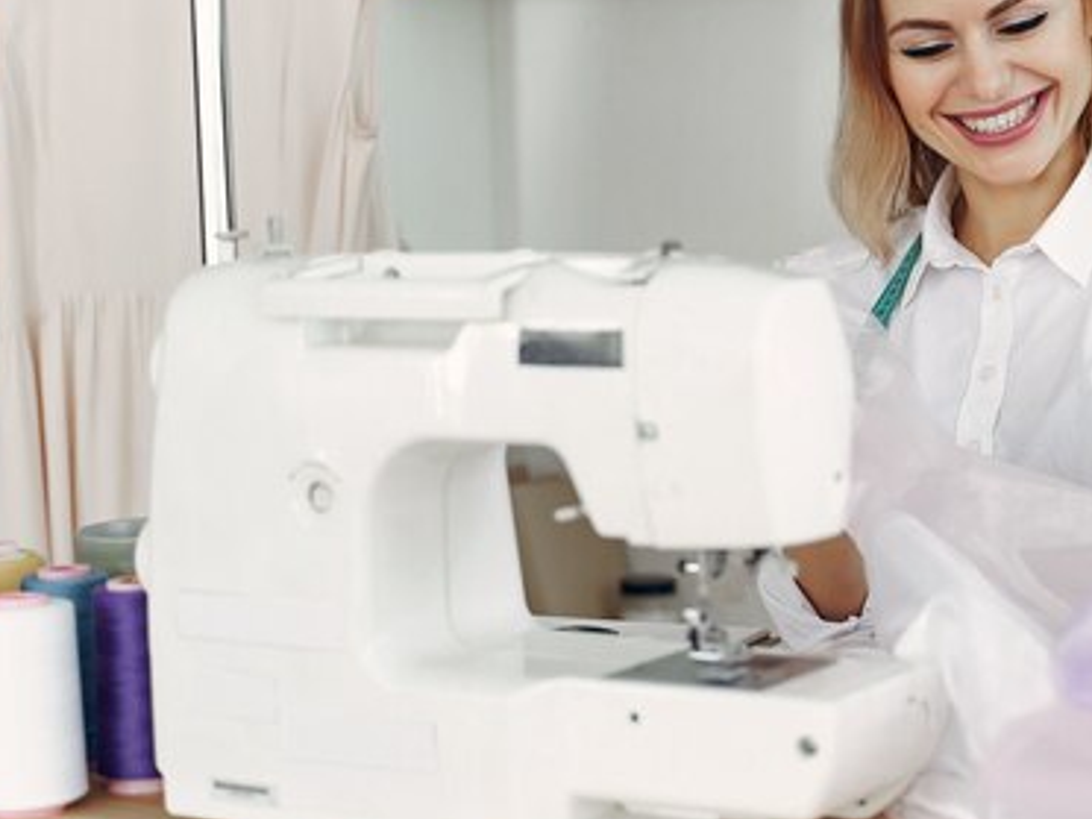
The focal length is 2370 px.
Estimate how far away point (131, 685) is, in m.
1.589
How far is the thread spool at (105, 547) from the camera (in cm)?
175.1
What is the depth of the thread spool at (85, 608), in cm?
161.9
